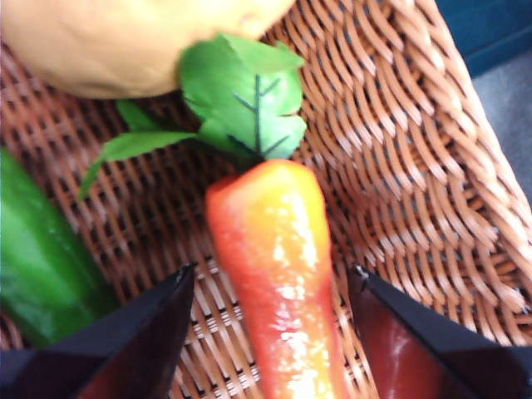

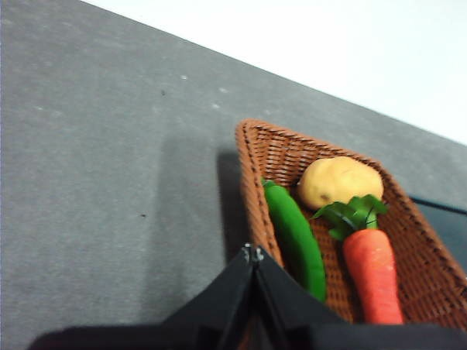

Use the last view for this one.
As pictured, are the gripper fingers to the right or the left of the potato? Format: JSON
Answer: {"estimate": "left"}
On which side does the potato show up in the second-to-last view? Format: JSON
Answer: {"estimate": "left"}
